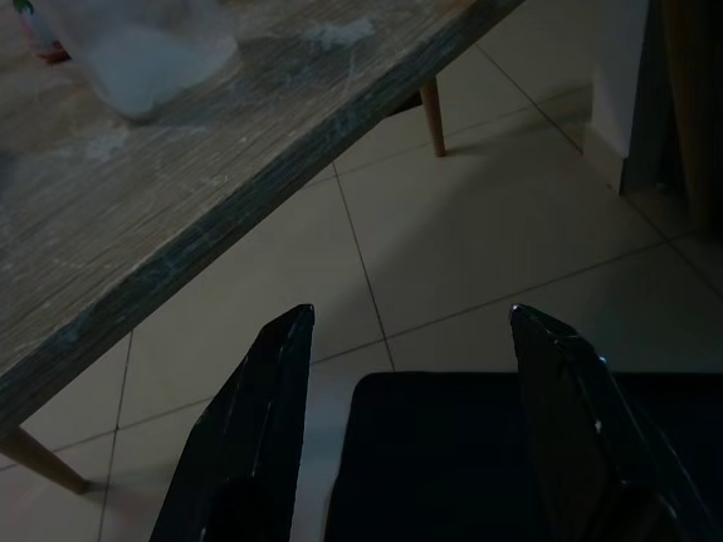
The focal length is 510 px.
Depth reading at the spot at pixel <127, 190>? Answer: The depth is 15.7 centimeters.
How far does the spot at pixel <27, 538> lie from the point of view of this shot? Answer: Its depth is about 86.7 centimeters.
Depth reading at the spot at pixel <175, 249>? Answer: 13.0 centimeters or so.
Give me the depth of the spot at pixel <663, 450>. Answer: Somewhere near 6.7 centimeters.
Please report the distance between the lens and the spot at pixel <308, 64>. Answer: 17.7 centimeters, roughly.
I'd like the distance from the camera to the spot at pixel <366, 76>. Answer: Roughly 16.0 centimeters.
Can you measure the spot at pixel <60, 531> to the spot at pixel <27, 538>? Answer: That's roughly 6.1 centimeters.
